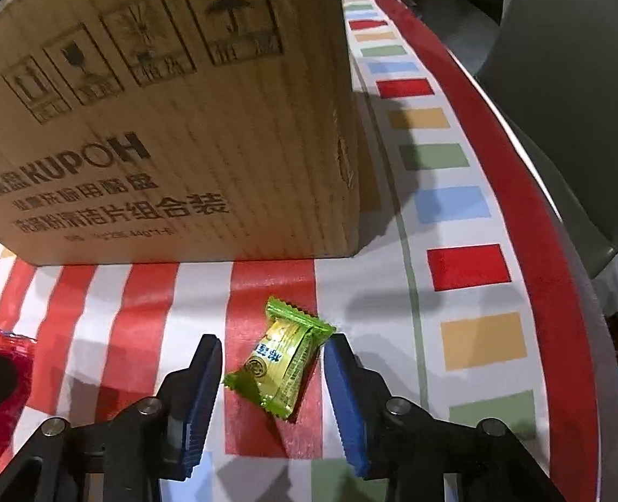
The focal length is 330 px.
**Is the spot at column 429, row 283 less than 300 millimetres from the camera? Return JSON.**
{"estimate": true}

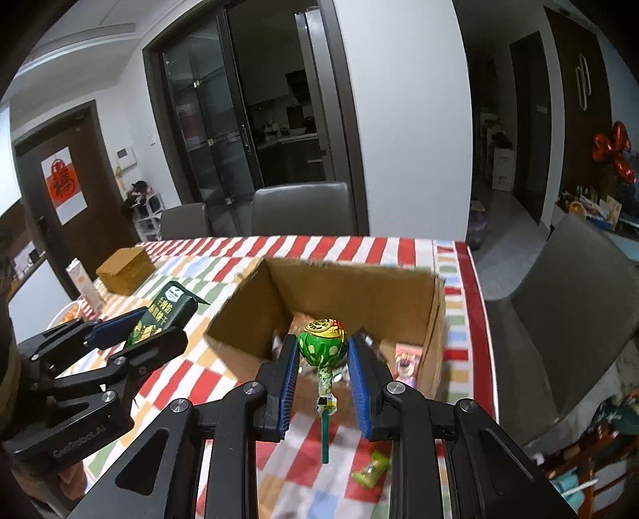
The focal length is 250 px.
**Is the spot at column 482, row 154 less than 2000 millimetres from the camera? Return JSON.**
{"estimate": false}

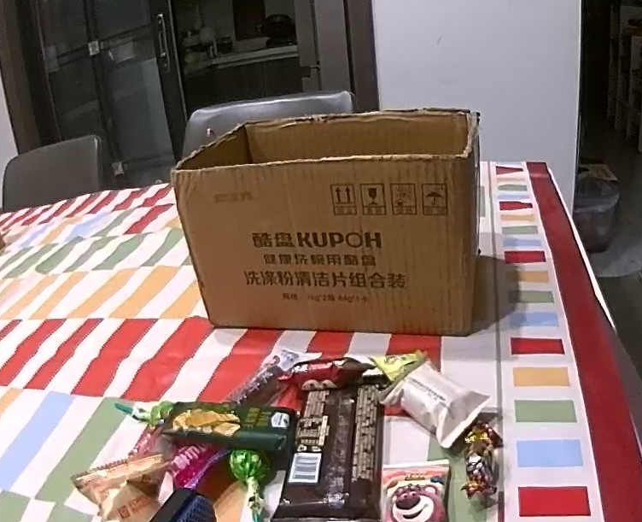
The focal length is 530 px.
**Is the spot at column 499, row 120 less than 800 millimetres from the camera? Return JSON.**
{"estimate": false}

